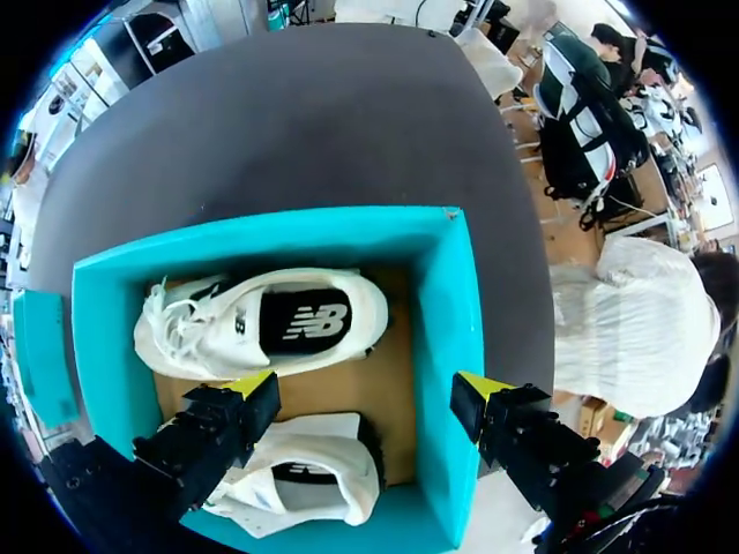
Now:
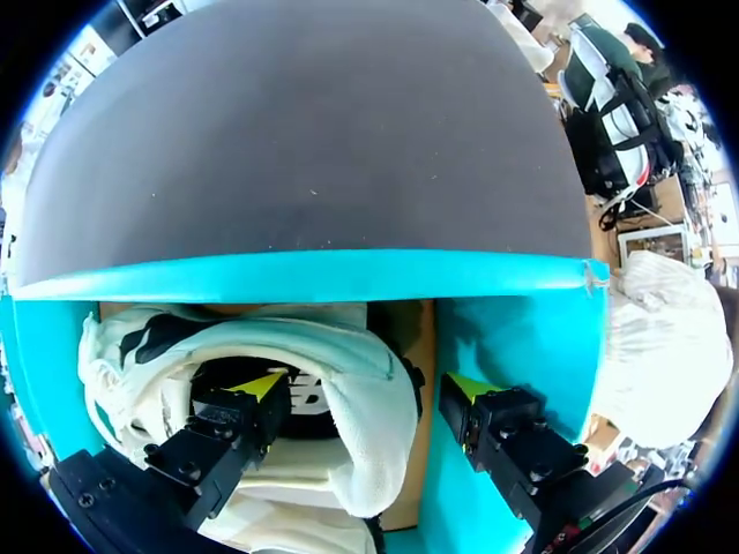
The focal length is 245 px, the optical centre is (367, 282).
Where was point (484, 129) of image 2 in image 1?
[439, 156]
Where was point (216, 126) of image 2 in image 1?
[250, 161]
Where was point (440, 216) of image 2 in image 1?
hidden
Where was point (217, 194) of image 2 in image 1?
[257, 209]
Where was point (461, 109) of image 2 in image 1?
[422, 142]
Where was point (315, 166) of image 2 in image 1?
[324, 191]
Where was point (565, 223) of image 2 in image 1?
[510, 216]
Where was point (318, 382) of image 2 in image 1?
[330, 314]
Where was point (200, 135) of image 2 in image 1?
[238, 167]
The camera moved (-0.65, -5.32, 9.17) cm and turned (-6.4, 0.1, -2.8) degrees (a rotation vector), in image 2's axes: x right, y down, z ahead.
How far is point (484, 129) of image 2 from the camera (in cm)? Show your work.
In image 1: (439, 156)
Lens distortion: too large to triangulate
Estimated depth ≈ 19.1 cm
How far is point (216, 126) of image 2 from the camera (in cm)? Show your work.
In image 1: (250, 161)
Lens distortion: too large to triangulate
Estimated depth ≈ 16.6 cm
